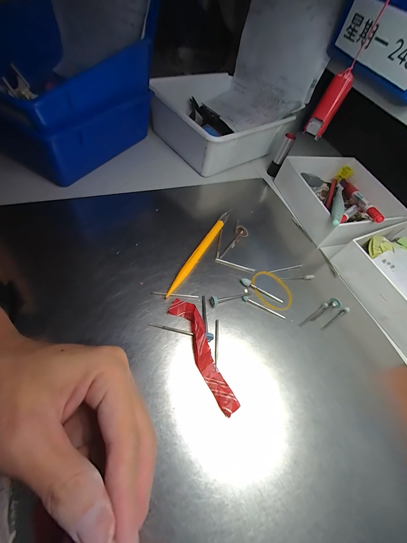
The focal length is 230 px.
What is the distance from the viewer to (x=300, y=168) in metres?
0.35

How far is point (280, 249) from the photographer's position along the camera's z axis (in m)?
0.32

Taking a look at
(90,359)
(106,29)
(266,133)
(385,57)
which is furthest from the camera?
(266,133)

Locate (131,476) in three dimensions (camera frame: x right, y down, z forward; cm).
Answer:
(-3.2, 9.3, 10.5)

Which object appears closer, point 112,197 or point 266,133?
point 112,197

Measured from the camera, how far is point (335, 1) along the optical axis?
0.900 feet

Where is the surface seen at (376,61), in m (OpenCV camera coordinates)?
(0.173, -0.211, 0.232)

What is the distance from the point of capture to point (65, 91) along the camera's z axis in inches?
7.82

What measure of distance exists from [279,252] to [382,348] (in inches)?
6.45

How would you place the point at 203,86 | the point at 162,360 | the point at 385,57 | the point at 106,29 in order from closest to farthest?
1. the point at 162,360
2. the point at 385,57
3. the point at 106,29
4. the point at 203,86

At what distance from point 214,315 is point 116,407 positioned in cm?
11.5

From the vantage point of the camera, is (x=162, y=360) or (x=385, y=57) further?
(x=385, y=57)

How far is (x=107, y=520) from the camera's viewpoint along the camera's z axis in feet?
0.31

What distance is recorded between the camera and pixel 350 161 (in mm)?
364

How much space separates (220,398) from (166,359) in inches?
1.98

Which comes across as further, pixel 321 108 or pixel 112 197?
pixel 112 197

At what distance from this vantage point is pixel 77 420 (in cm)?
13.5

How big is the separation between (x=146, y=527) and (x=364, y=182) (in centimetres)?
46.5

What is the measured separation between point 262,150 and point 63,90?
10.85 inches

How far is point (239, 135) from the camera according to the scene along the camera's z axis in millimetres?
287

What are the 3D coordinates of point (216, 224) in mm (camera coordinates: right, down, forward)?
(15, -55, 269)

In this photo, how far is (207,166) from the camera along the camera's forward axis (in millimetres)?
314

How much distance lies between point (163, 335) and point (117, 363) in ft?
0.23
